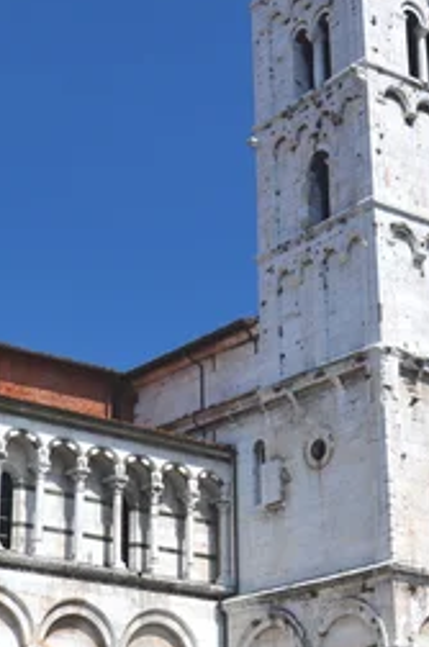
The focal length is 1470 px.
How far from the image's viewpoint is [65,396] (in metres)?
41.1

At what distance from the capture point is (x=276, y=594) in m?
35.2

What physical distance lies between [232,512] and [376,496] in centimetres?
510

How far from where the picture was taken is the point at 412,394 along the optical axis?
35.0 m

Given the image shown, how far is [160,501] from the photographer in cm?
3636

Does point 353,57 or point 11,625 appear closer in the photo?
point 11,625

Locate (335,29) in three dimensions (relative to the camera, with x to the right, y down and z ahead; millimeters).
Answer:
(3274, -7984, 40092)

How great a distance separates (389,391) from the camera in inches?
1356

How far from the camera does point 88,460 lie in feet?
115

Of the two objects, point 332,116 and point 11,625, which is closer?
point 11,625

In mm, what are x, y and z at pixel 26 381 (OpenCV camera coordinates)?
(-5105, 1575, 39818)

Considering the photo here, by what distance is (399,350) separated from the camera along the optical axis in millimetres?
35079

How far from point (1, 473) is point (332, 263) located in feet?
33.2

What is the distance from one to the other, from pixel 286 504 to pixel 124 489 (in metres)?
4.02

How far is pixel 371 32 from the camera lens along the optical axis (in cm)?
3905

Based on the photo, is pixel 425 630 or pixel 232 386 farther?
pixel 232 386

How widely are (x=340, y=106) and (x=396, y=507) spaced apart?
11.3 meters

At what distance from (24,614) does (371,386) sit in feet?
31.8

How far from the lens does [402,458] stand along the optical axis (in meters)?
34.0

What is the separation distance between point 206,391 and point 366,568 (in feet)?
30.3

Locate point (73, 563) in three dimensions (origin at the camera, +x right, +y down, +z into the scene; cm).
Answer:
(-326, 554, 3373)
